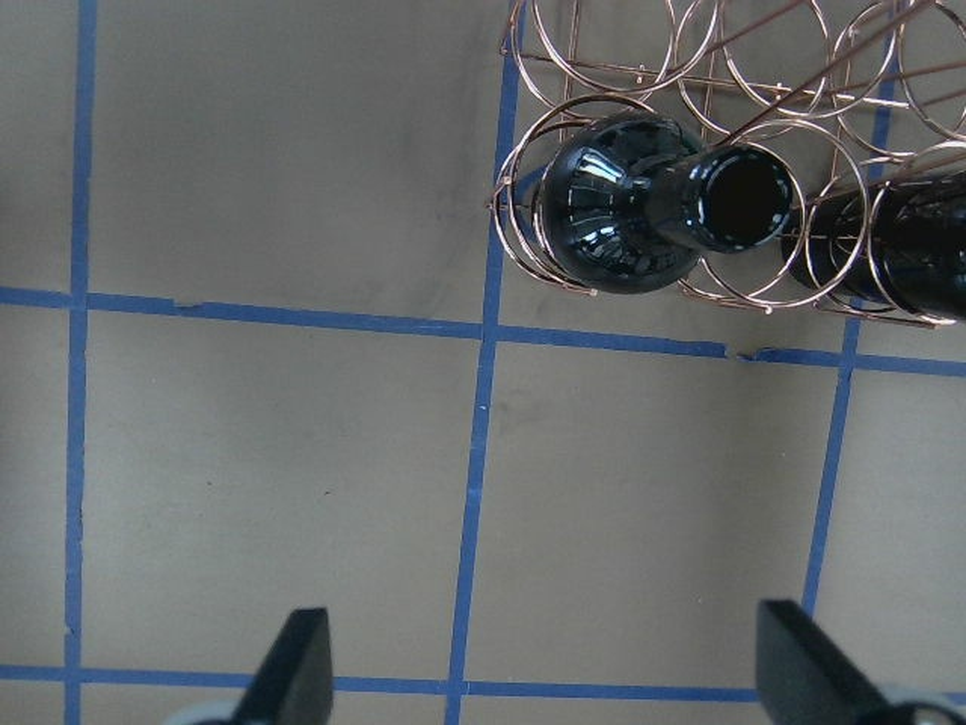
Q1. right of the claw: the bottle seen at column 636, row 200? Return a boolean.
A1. true

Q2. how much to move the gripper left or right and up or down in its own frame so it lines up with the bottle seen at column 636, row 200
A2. 0.039m to the right, 0.107m up

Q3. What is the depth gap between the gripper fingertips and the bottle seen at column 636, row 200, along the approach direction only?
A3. 0.091m

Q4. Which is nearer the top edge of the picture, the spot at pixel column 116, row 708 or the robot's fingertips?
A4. the robot's fingertips

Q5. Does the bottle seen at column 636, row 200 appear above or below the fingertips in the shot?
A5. above

